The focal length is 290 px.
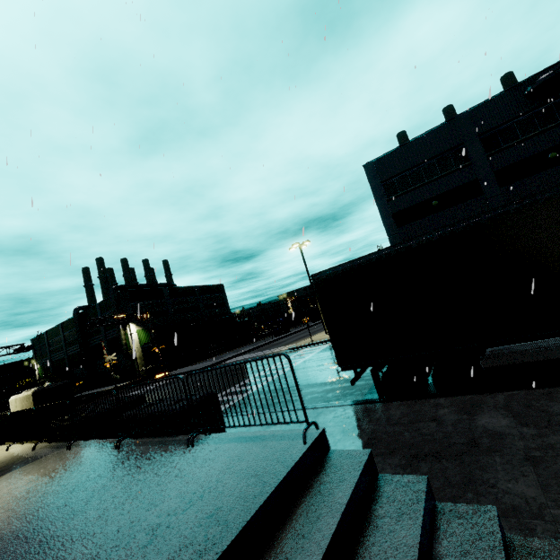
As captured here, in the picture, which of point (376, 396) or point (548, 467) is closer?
point (548, 467)

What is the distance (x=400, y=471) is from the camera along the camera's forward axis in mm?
4475

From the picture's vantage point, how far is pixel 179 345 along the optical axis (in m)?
51.6

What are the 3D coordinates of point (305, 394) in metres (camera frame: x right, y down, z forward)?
(1.00, 4.51, 11.21)

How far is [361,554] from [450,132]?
30080 mm

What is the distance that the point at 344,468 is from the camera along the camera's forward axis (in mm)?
2946

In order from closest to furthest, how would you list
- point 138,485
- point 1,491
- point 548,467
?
point 138,485
point 548,467
point 1,491

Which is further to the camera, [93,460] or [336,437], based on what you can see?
[336,437]

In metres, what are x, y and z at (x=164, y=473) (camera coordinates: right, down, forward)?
(-1.40, 2.36, 3.46)

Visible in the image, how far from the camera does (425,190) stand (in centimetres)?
2564

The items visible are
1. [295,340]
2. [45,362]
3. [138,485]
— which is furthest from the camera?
[45,362]

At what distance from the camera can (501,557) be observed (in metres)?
2.14

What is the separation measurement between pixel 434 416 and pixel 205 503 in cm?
518

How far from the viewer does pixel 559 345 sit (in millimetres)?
8662

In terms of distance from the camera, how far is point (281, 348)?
31.7m

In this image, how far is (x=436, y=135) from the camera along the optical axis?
2510cm

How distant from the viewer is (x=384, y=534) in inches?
92.0

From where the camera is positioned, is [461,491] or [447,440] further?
[447,440]

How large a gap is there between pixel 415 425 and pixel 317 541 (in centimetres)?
451

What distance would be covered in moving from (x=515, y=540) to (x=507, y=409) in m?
3.64

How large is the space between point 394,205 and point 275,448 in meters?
27.5

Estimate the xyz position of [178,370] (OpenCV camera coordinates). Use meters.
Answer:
(-14.57, 12.99, 40.86)

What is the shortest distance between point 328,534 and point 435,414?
491 centimetres
